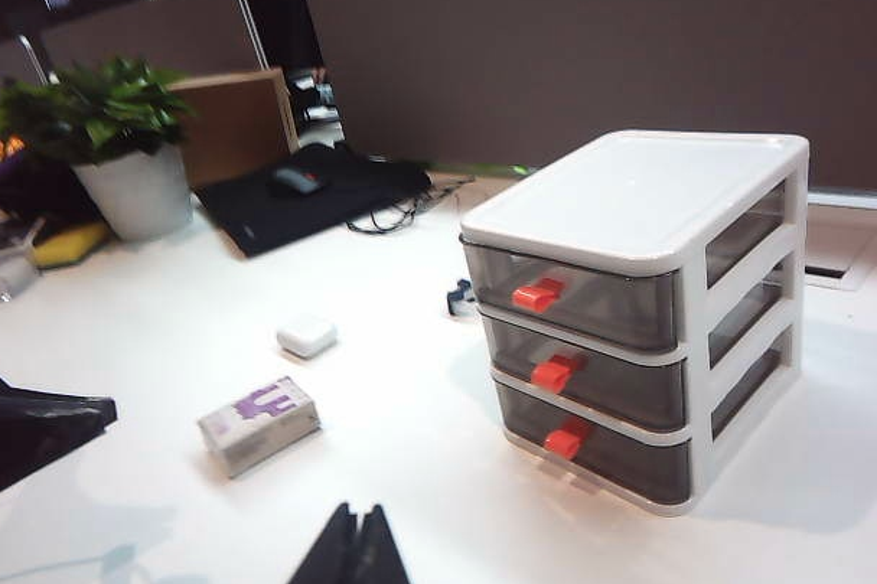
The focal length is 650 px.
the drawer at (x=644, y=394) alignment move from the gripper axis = right: 4.6 inches and down: 5.7 inches
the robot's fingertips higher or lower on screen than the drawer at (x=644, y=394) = lower
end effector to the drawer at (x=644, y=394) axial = 7.6 inches
